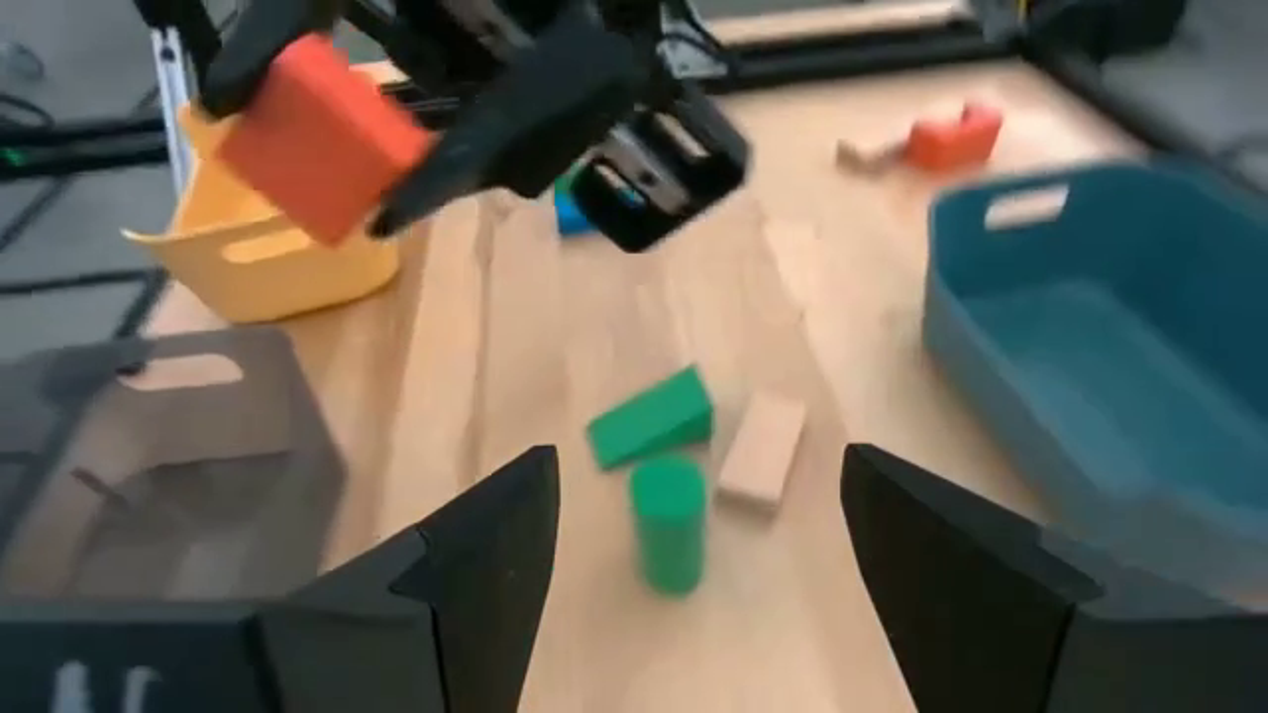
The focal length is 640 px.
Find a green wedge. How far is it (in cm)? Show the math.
Position in the image: (650, 416)
Edges: (591, 448), (710, 398)
Size in pixels = √((710 - 591)² + (448 - 398)²) = 129 px
Actual size ≈ 6.4 cm
Depth = focal length · actual size / size in pixels = 640 · 6.4 / 129 = 31.8 cm
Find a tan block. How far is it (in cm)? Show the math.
Position in the image: (759, 448)
Edges: (734, 441), (793, 459)
Size in pixels = √((793 - 734)² + (459 - 441)²) = 62 px
Actual size ≈ 2.8 cm
Depth = focal length · actual size / size in pixels = 640 · 2.8 / 62 = 28.9 cm
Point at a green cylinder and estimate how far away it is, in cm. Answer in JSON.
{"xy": [668, 521], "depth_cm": 22.8}
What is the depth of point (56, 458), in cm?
30.0
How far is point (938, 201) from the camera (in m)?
0.313
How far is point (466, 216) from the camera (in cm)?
47.5
